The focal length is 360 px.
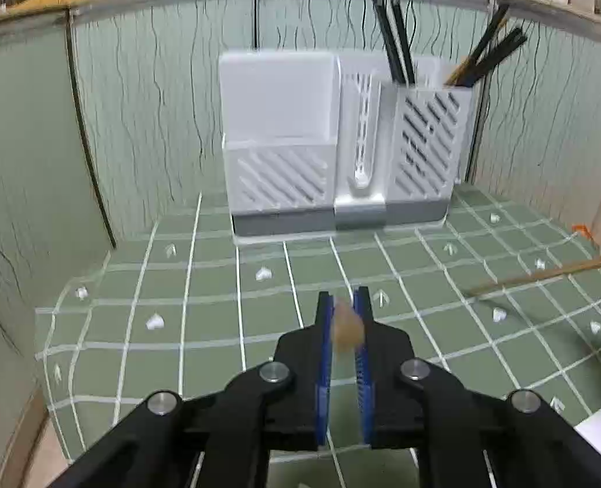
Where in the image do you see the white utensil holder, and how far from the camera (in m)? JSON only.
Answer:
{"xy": [346, 157], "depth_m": 0.328}

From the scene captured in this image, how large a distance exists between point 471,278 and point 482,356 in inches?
3.71

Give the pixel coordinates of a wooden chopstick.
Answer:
(346, 325)

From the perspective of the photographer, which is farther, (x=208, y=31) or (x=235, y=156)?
(x=208, y=31)

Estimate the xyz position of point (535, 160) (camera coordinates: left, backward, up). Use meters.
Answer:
(-0.517, -0.651, 0.179)

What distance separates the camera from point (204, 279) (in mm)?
328

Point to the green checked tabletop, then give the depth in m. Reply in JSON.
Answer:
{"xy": [281, 285], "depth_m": 0.319}

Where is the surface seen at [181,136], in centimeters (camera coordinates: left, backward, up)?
(26.2, -72.0, 22.7)

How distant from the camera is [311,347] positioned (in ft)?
0.298

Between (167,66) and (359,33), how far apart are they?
0.388m

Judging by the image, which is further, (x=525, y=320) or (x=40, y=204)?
(x=40, y=204)

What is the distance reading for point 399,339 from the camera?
93 millimetres

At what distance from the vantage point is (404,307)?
295 millimetres

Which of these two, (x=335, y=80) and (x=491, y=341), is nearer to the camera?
(x=491, y=341)

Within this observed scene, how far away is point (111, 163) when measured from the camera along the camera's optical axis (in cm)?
77.3

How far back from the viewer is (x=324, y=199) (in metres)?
0.346

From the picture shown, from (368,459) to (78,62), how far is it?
2.902ft

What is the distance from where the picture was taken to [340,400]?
0.747 ft

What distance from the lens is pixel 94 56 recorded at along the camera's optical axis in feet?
2.014

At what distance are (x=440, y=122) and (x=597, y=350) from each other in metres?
0.269
